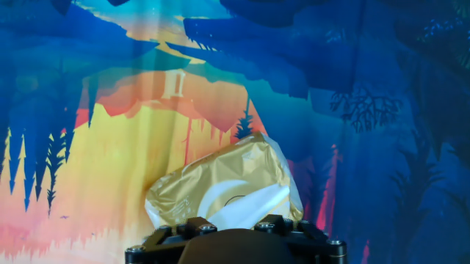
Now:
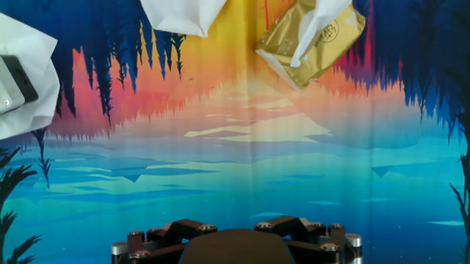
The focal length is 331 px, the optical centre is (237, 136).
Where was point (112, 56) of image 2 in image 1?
out of view
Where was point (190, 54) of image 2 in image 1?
[69, 184]
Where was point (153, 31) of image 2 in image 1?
[25, 144]
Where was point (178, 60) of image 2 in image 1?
[51, 189]
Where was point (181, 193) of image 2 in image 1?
out of view
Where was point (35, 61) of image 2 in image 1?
out of view
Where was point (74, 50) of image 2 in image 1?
out of view
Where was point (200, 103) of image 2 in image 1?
[70, 252]
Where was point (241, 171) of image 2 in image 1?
out of view
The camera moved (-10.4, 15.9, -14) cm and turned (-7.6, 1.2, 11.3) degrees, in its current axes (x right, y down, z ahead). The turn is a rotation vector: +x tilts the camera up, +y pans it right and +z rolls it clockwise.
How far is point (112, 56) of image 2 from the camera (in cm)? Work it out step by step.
Same point in image 1: out of view, so can't triangulate
Depth ≈ 48.0 cm
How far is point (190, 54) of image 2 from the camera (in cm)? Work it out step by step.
Same point in image 1: (69, 184)
Lens distortion: small
Without the rotation = (69, 184) rotated by (7.6, -1.2, -11.3) degrees = (71, 173)
Parallax in x = 71 - 190 = -119 px
Pixels from centre = 71 - 237 = -166 px
Depth = (focal length * move right - pixels from centre * move ahead) / parallax = (331 * (-10.4) - (-166) * (-14)) / (-119) = (-3442.4 - 2324) / (-119) = -5766.4 / (-119) = 48.5 cm
